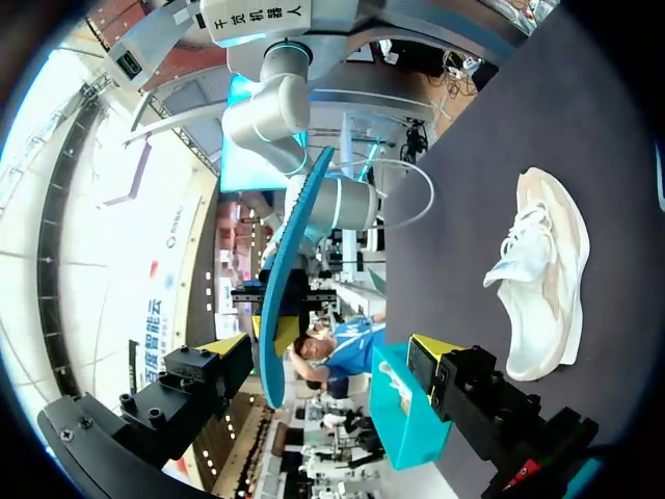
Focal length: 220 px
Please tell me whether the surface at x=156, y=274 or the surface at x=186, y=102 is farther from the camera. The surface at x=156, y=274
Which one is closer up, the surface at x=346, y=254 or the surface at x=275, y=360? The surface at x=275, y=360
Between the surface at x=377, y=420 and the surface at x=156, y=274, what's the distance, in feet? 21.0 feet
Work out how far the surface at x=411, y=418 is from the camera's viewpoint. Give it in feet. 1.2 feet
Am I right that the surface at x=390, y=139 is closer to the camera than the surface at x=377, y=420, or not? No
